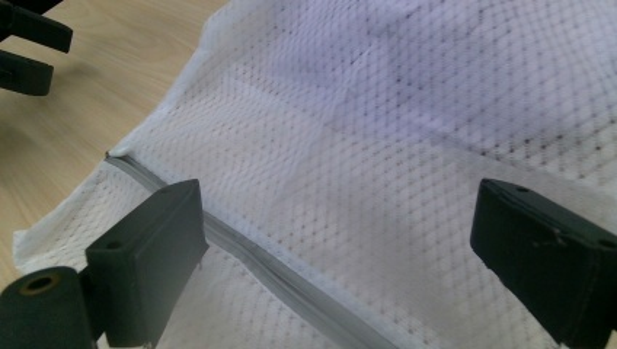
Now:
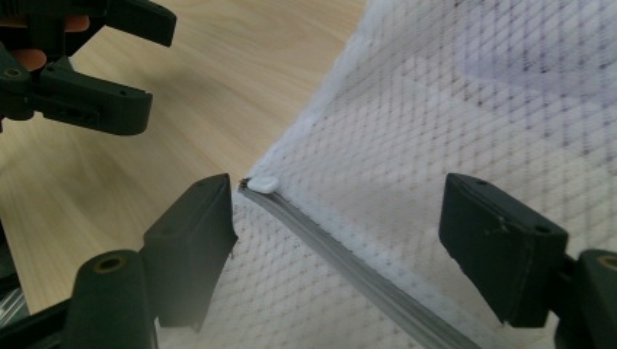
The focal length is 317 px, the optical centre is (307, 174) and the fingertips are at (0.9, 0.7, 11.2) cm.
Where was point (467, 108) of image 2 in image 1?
[269, 97]
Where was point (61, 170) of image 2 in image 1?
out of view
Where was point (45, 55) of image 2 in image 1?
out of view
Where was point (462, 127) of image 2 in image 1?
[265, 110]
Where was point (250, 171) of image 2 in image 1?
[116, 145]
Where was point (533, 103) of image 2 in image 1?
[310, 94]
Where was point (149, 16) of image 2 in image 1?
[50, 29]
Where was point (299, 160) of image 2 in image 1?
[153, 136]
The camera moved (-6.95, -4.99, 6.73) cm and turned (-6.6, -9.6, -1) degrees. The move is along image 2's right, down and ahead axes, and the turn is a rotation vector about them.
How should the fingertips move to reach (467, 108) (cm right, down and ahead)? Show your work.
Same point in image 1: (269, 97)
Lens distortion: small
With the camera's turn undone = (269, 97) rotated by (6.6, 9.6, 1) degrees = (324, 57)
Disparity in x = 324 - 467 = -143 px
Pixels from centre = 324 - 307 = 17 px
Depth = (focal length · move right - pixels from centre · move ahead) / disparity = (317 · (-6.95) - 17 · 6.73) / (-143) = (-2203.15 - 114.41) / (-143) = -2317.56 / (-143) = 16.2 cm
Right of the camera = (x - centre x) · depth / focal length = (467 - 307) · 16.2 / 317 = 8.2 cm
Down from the camera = (y - centre y) · depth / focal length = (108 - 174) · 16.2 / 317 = -3.4 cm
Offset = (right, down, depth) - fingertips = (8.2, -3.4, 16.2) - (0.9, 0.7, 11.2) = (7.3, -4.1, 5.0) cm
If I closed now, would that point be between the fingertips? no
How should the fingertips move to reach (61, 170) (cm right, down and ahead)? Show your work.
Same point in image 1: out of view, so can't triangulate
Depth ≈ 25.6 cm
Right of the camera ≈ -20.1 cm
Down from the camera ≈ -0.3 cm
Offset = (right, down, depth) - fingertips = (-20.1, -0.3, 25.6) - (0.9, 0.7, 11.2) = (-21.0, -1.0, 14.4) cm
If I closed now, would that point be between the fingertips? no
